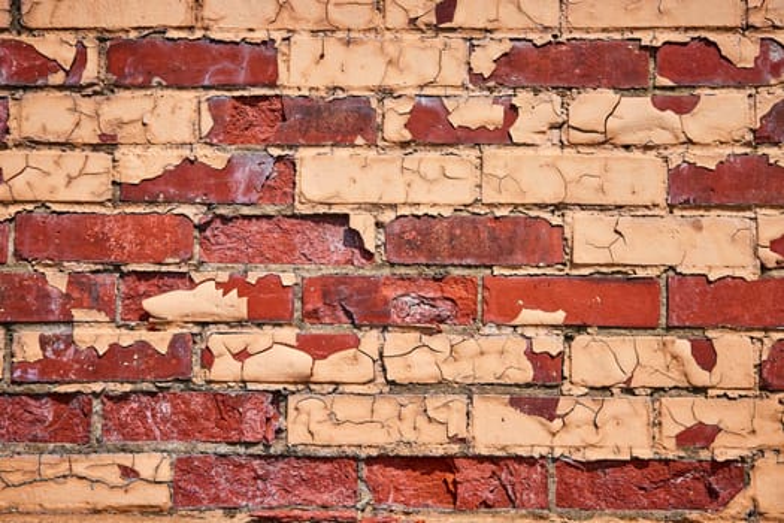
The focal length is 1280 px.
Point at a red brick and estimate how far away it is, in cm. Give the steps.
Location: (647, 484)
Edge pixels: (556, 486), (744, 483)
Apparent span = √((744 − 556)² + (486 − 483)²) = 188 px
Actual span ≈ 20.5 cm
Distance = focal length × actual span / apparent span = 1280 × 20.5 / 188 = 139.6 cm
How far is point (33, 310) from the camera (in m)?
1.39
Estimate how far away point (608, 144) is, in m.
1.40
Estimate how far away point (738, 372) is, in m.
1.38
